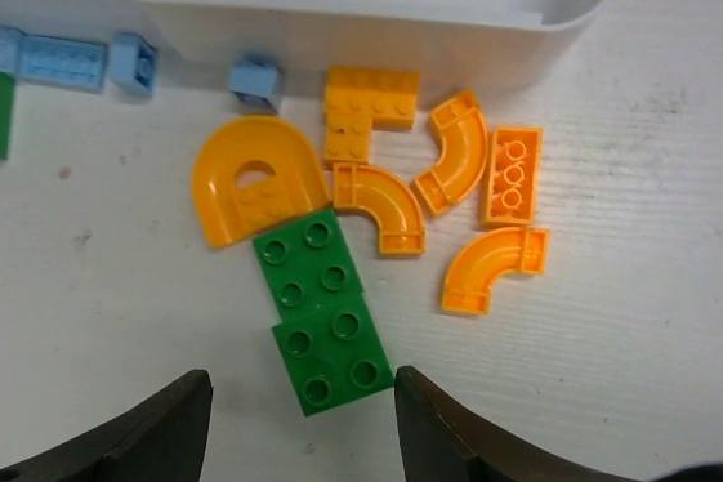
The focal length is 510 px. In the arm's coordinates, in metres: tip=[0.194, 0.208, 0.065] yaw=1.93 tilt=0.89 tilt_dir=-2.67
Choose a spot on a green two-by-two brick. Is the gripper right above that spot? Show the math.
Green two-by-two brick: pixel (335, 360)
Going straight down, the gripper lands at: (317, 368)
Offset right in the image ≈ 0.006 m
Offset up in the image ≈ 0.003 m
Image right, in the arm's axes = (cos(yaw), sin(yaw)) = (cos(1.93), sin(1.93)) = (-0.352, 0.936)
Image up, in the arm's axes = (-sin(yaw), cos(yaw)) = (-0.936, -0.352)
Move = offset right × image right + offset up × image up = 0.006 × (-0.352, 0.936) + 0.003 × (-0.936, -0.352) = (-0.005, 0.005) m
Goal = tip + move = (0.194, 0.208) + (-0.005, 0.005) = (0.189, 0.213) m
Length of the move = √((-0.005)² + 0.005²) = 0.007 m
Lined up (within 0.02 m)? 0.007 < 0.02, so yes
